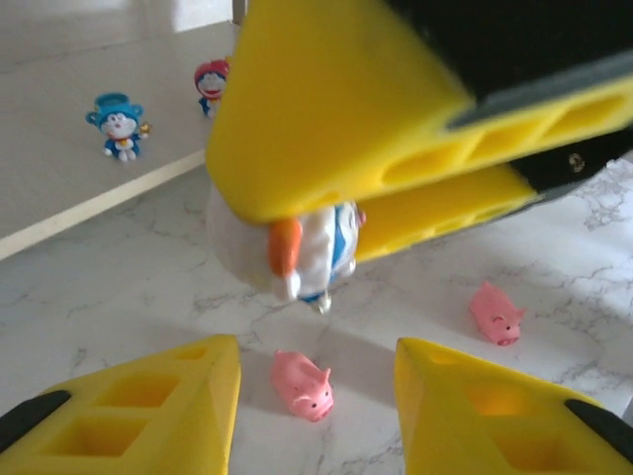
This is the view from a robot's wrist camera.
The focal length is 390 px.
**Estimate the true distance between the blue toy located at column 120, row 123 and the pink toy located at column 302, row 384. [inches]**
That's roughly 8.7 inches.

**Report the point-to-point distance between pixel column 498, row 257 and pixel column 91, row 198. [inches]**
13.8 inches

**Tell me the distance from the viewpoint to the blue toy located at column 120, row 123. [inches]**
10.8 inches or so.

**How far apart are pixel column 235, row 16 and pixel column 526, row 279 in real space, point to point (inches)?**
They're about 17.5 inches apart.

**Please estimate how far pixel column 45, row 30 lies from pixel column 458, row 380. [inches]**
24.6 inches

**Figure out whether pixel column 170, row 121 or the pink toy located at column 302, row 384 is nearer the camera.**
The pink toy located at column 302, row 384 is nearer the lens.

